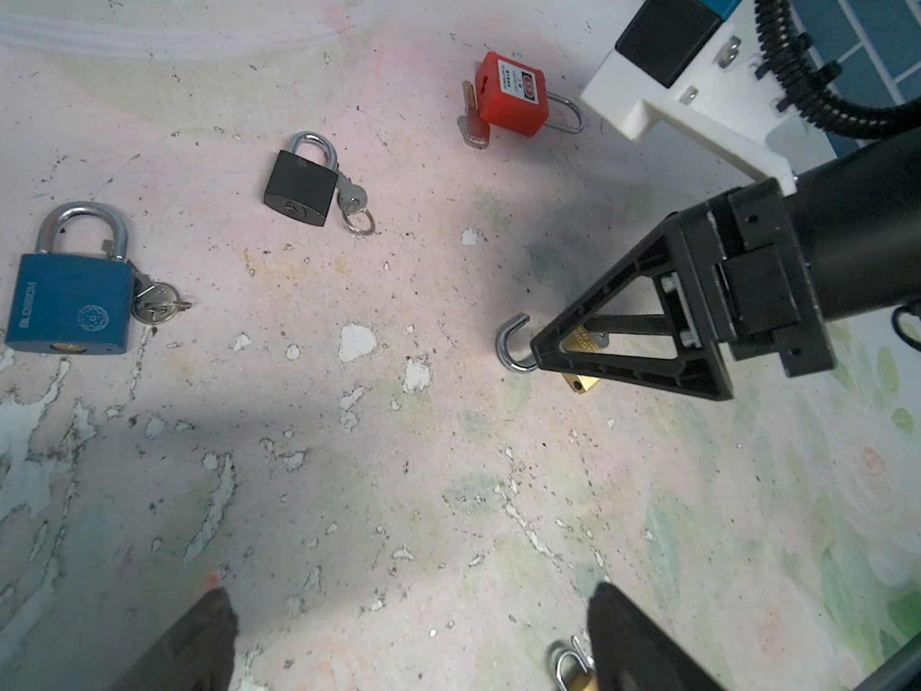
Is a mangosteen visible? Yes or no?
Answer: No.
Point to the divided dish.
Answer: I don't see the divided dish anywhere in the frame.
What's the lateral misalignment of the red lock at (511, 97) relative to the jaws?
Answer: Close to 74 millimetres to the right.
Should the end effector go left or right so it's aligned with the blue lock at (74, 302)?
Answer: Left, no doubt.
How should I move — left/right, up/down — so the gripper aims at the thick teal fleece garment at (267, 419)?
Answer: There isn't a thick teal fleece garment in this view.
